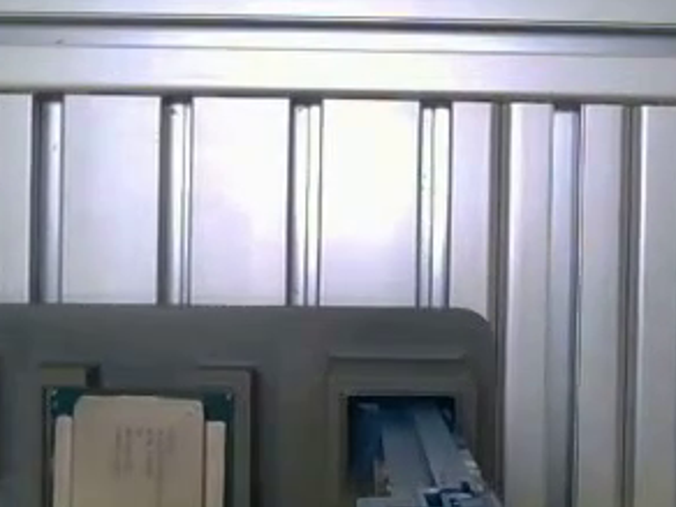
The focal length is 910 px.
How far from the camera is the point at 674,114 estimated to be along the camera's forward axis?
0.908 feet

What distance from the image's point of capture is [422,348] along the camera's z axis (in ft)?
0.90

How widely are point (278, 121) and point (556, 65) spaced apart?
0.286 feet

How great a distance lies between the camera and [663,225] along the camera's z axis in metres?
0.28

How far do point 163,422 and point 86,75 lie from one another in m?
0.11

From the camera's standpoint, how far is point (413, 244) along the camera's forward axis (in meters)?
0.28

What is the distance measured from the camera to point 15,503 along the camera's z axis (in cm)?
27.7

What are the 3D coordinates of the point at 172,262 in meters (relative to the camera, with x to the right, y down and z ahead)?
(-0.050, 0.003, 0.281)

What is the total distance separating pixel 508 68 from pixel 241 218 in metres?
0.09

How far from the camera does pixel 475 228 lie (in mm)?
278

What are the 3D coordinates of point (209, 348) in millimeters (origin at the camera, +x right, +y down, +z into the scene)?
(-38, 28, 276)

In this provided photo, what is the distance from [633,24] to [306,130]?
0.347ft

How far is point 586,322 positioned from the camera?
0.28 m

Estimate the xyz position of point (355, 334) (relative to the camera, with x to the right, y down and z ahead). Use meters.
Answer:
(0.005, 0.024, 0.274)

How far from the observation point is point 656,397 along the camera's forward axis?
0.904ft

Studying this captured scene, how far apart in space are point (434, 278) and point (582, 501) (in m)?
0.08

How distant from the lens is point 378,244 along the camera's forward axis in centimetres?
27.9

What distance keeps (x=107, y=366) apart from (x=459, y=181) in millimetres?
120
